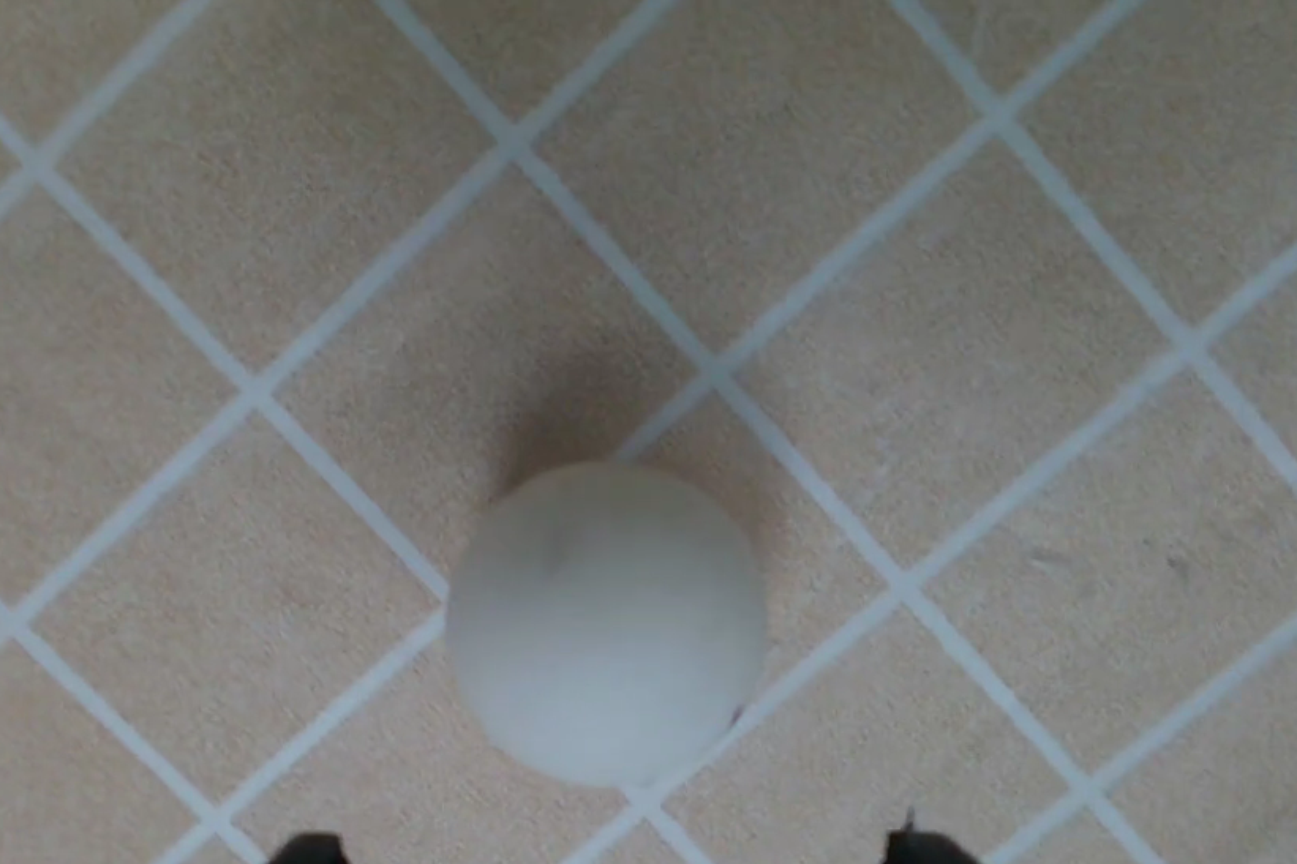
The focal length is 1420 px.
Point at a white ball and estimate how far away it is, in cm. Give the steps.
Position in the image: (609, 601)
Endpoints: (605, 463), (605, 785)
Size in the image = 785 − 463 = 322 px
Real size ≈ 3.7 cm
Distance from the camera = focal length × real size ÷ size in the image = 1420 × 3.7 ÷ 322 = 16.3 cm
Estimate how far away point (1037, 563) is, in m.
0.190
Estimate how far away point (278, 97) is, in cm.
18.0
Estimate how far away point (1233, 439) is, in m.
0.187
